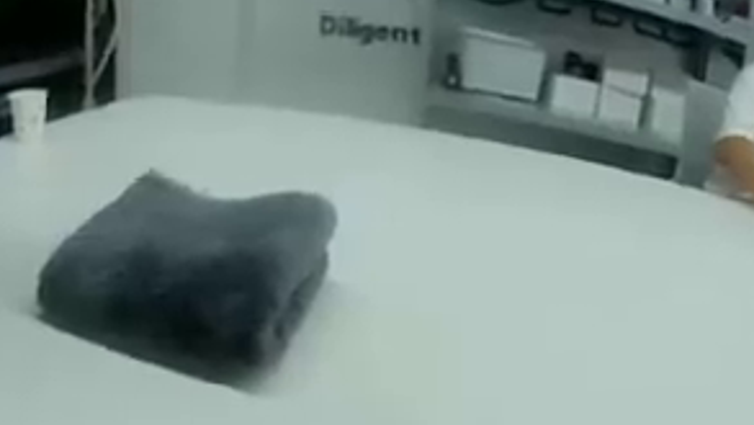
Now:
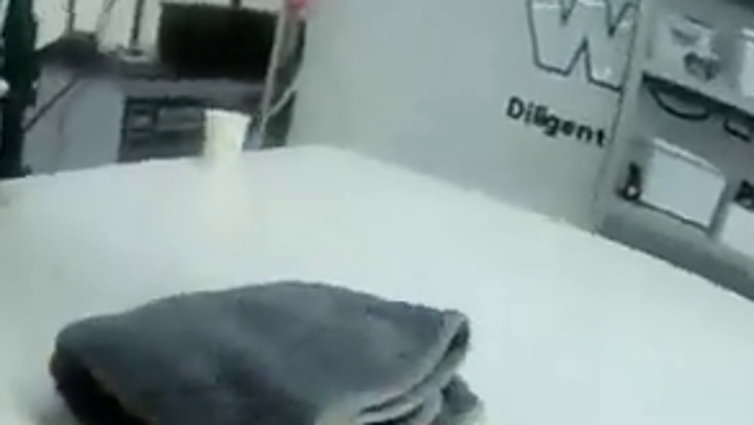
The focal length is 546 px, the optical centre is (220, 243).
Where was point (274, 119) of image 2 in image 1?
[99, 81]
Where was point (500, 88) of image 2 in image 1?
[309, 9]
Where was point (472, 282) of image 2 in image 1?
[241, 183]
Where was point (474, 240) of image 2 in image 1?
[255, 150]
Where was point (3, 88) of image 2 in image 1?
out of view
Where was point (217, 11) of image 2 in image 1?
out of view
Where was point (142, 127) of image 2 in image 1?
out of view
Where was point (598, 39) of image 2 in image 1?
out of view
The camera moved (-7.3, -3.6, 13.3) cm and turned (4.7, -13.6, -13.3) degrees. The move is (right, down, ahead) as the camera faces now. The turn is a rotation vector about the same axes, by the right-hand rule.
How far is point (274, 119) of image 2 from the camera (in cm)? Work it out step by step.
In image 1: (99, 81)
Lens distortion: too large to triangulate
Estimated depth ≈ 294.6 cm
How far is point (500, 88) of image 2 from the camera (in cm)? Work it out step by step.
In image 1: (309, 9)
Lens distortion: too large to triangulate
Estimated depth ≈ 238.4 cm
